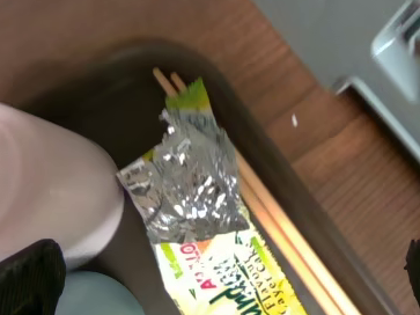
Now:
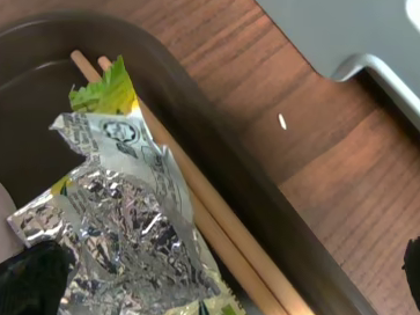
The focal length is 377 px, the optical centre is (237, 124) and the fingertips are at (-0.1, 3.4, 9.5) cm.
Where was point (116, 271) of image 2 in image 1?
[183, 211]
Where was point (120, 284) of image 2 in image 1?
[186, 219]
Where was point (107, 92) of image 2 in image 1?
[192, 99]
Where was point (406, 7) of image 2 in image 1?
[372, 49]
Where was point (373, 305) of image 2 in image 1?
[352, 248]
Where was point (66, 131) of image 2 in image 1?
[170, 119]
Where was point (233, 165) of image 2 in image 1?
[259, 148]
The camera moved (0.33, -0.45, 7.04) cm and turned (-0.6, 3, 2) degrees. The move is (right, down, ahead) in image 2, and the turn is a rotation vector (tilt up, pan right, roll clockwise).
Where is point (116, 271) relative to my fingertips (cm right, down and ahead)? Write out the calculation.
Same point in image 1: (183, 211)
Lens distortion: small
Without the rotation = (183, 211) rotated by (0.6, -3, -2) degrees = (166, 210)
Disparity in y = 210 - 271 = -61 px
Pixels from centre = 210 - 124 = 86 px
Depth = (focal length × move down - pixels from centre × move ahead) / disparity = (377 × (-0.45) - 86 × 7.04) / (-61) = (-169.65 - 605.44) / (-61) = -775.09 / (-61) = 12.7 cm
Right of the camera = (x - centre x) × depth / focal length = (116 - 237) × 12.7 / 377 = -4.1 cm
Down from the camera = (y - centre y) × depth / focal length = (271 - 124) × 12.7 / 377 = 5.0 cm
Offset = (right, down, depth) - fingertips = (-4.1, 5.0, 12.7) - (-0.1, 3.4, 9.5) = (-4.0, 1.6, 3.2) cm
Would the fingertips close on that exact spot? no
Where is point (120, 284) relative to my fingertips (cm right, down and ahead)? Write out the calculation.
Same point in image 1: (186, 219)
Lens distortion: small
Without the rotation = (186, 219) rotated by (0.6, -3, -2) degrees = (169, 218)
Disparity in y = 218 - 284 = -66 px
Pixels from centre = 218 - 124 = 94 px
Depth = (focal length × move down - pixels from centre × move ahead) / disparity = (377 × (-0.45) - 94 × 7.04) / (-66) = (-169.65 - 661.76) / (-66) = -831.41 / (-66) = 12.6 cm
Right of the camera = (x - centre x) × depth / focal length = (120 - 237) × 12.6 / 377 = -3.9 cm
Down from the camera = (y - centre y) × depth / focal length = (284 - 124) × 12.6 / 377 = 5.3 cm
Offset = (right, down, depth) - fingertips = (-3.9, 5.3, 12.6) - (-0.1, 3.4, 9.5) = (-3.8, 1.9, 3.1) cm
Would the fingertips close on that exact spot? no
